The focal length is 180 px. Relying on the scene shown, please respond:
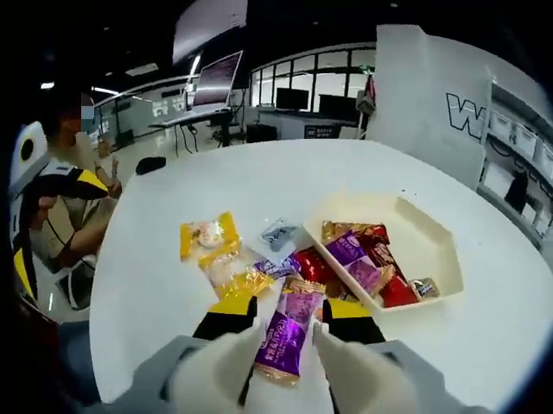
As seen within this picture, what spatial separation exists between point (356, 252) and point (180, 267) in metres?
0.184

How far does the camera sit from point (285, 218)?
0.827 feet

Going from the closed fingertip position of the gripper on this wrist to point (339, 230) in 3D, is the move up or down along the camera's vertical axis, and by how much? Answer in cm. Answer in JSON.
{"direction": "up", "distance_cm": 3.8}

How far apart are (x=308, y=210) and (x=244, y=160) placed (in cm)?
26.0

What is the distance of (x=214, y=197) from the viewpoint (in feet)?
0.952

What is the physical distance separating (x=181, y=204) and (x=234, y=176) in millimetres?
133

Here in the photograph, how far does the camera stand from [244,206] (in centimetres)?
27.2

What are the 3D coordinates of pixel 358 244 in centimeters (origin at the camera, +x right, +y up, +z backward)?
(7.1, -2.9, -17.2)

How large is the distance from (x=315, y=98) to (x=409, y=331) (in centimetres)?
439.8

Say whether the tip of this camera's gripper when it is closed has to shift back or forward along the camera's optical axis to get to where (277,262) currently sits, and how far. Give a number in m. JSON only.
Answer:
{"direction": "forward", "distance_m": 0.044}

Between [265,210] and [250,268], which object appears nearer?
[250,268]

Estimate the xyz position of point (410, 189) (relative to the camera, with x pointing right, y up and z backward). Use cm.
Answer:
(31.9, 6.9, -38.9)

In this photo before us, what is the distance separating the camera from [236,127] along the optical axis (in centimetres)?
380.0

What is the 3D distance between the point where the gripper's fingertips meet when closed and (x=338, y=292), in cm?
4.9

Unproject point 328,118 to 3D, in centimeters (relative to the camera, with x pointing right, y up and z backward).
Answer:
(54.1, 126.2, -207.6)

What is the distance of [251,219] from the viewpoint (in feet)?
0.810

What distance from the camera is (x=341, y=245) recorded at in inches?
7.08

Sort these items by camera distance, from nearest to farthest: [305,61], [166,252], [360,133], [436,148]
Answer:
1. [166,252]
2. [436,148]
3. [360,133]
4. [305,61]

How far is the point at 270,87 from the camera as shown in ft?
14.115

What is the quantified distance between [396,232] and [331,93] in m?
3.942

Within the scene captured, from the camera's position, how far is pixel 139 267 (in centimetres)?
15.5

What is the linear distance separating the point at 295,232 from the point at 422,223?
0.661ft

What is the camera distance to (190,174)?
14.49 inches

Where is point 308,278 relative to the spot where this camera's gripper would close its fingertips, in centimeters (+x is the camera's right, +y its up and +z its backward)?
(0.9, -0.4, -3.8)

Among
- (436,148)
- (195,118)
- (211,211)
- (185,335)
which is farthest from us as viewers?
(436,148)

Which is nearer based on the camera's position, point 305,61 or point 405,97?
point 405,97

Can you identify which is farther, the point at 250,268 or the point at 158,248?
the point at 158,248
